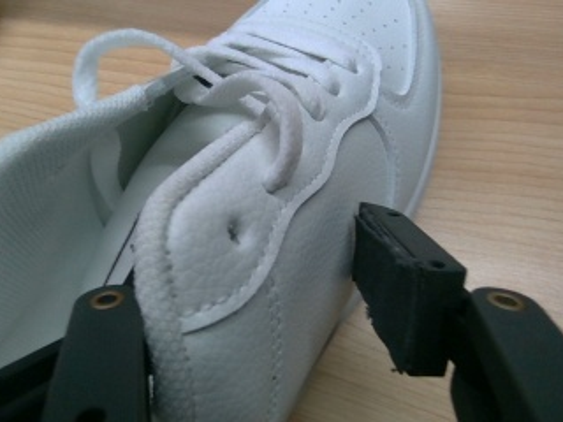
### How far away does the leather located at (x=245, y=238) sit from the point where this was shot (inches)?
2.9

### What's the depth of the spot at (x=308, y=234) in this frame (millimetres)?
83

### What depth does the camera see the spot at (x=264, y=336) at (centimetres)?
7.4

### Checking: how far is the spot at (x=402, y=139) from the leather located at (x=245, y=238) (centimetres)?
8.7

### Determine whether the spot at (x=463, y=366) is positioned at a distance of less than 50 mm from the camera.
no

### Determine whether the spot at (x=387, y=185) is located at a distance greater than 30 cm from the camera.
no

